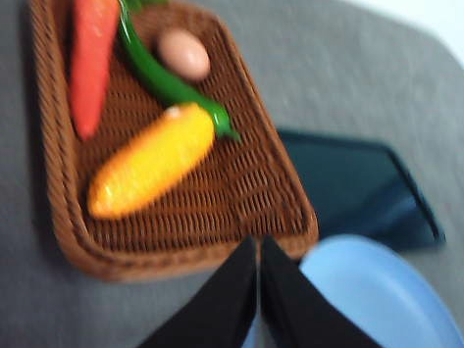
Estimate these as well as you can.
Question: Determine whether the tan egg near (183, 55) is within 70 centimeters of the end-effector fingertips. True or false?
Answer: True.

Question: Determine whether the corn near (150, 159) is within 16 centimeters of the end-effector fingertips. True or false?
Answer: False.

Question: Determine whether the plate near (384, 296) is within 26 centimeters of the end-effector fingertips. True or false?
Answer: False.

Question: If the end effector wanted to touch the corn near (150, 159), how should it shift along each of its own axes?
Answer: 7.9 centimeters left, 5.4 centimeters down, 19.0 centimeters forward.

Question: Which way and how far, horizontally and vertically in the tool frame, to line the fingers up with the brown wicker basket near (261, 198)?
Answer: 0.1 centimeters right, 11.2 centimeters down.

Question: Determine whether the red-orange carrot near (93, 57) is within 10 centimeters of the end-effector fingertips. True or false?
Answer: False.

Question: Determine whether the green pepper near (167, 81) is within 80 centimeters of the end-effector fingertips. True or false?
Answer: True.

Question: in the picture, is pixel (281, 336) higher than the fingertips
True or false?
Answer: False.

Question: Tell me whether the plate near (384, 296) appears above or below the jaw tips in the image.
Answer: Below.

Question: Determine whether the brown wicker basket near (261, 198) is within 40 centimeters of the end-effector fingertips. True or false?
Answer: True.

